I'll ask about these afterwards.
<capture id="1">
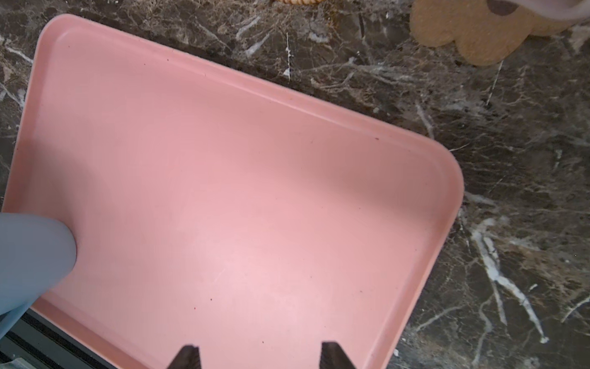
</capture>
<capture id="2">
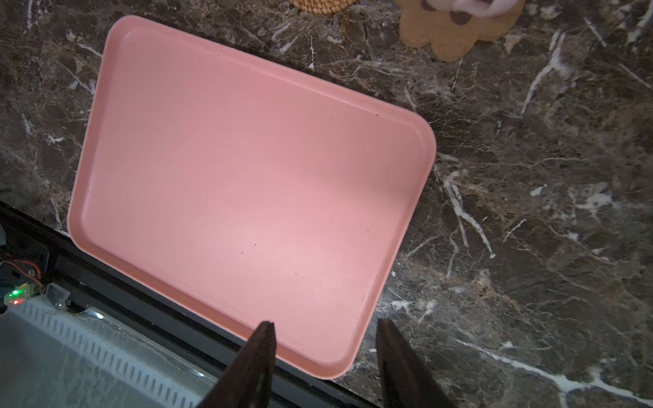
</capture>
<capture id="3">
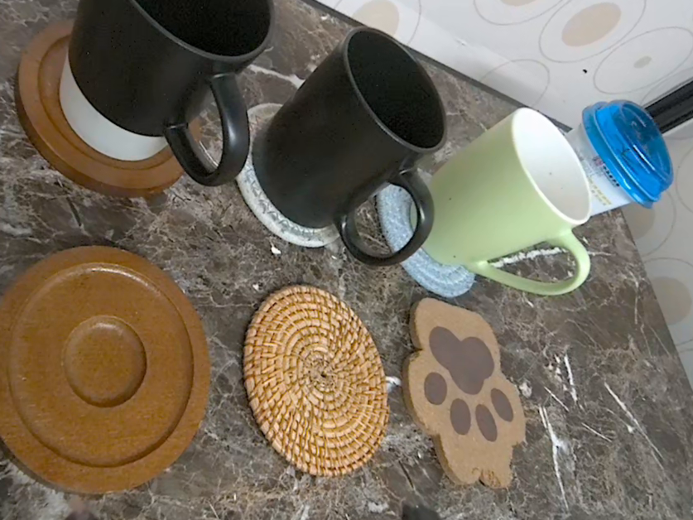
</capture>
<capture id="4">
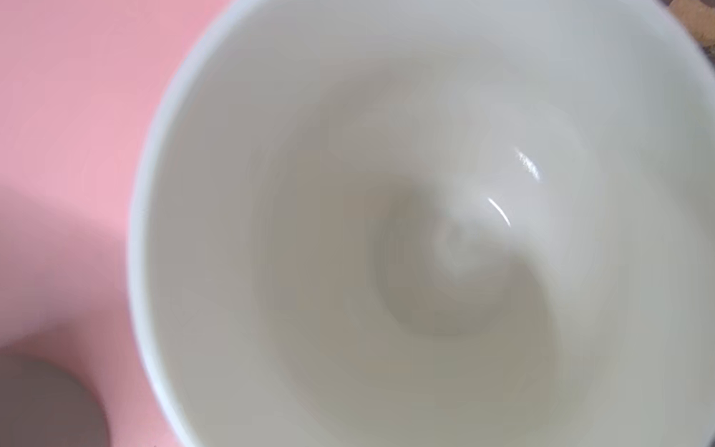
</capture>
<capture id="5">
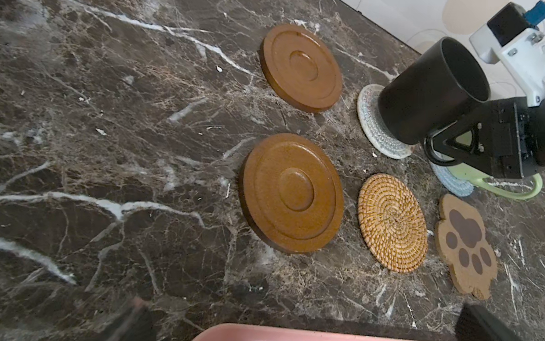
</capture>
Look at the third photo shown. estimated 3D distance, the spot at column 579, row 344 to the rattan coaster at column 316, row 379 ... 0.32 m
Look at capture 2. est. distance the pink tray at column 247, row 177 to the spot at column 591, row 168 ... 0.33 m
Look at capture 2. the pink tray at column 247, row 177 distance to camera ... 0.25 m
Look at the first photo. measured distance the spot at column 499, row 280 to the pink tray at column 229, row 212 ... 0.20 m
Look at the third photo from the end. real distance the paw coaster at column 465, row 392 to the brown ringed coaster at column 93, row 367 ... 0.27 m
